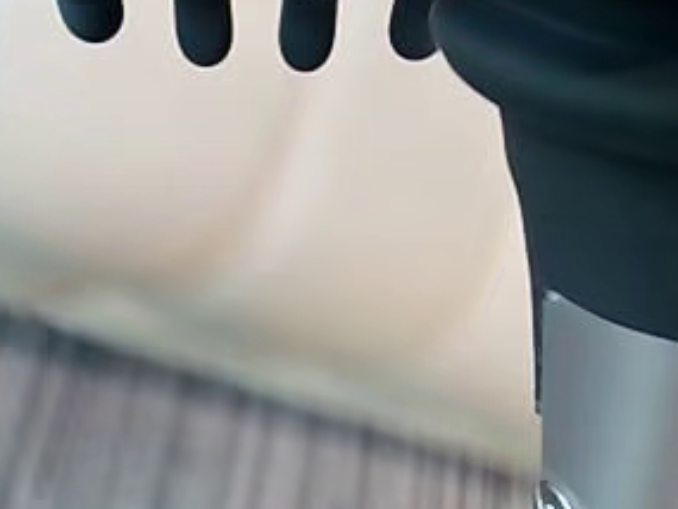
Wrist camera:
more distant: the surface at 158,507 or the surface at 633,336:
surface at 158,507
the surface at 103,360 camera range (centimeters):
69.5
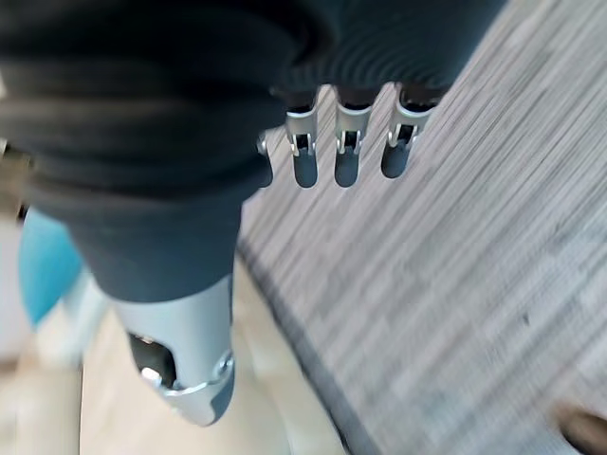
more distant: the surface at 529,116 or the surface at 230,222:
surface at 529,116
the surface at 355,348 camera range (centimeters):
73.7
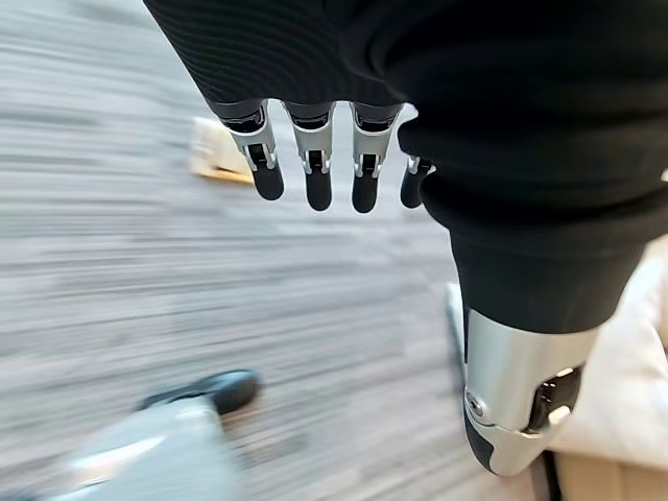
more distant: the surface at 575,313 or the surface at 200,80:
surface at 200,80
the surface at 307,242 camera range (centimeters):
68.1
